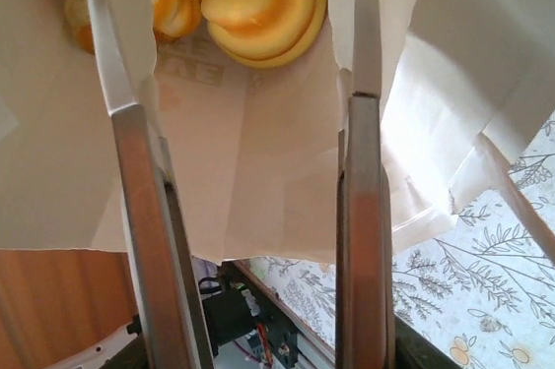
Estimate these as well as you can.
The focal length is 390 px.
Quick check: fingertips to the round yellow roll at [270, 2], along the approach axis, how far? Roughly 139 mm ahead of the tips.
Lining up with the round yellow roll at [270, 2] — what's the left/right and up/down move for the gripper? Move the gripper 1 mm left and 75 mm up.
